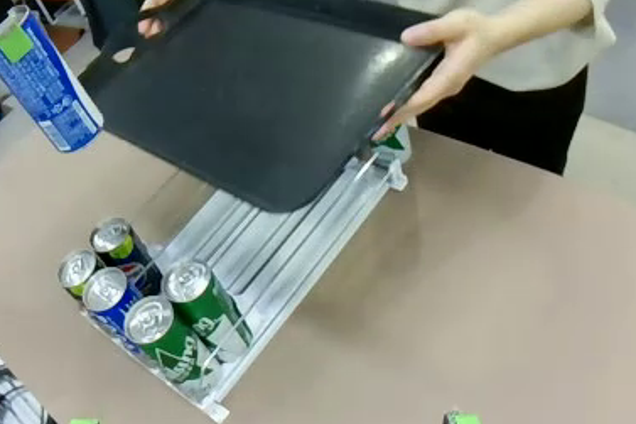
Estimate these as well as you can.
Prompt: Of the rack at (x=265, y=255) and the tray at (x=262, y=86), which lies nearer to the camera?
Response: Comparing the rack at (x=265, y=255) and the tray at (x=262, y=86), the smaller distance from the camera belongs to the tray.

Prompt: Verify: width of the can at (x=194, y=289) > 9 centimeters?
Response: No.

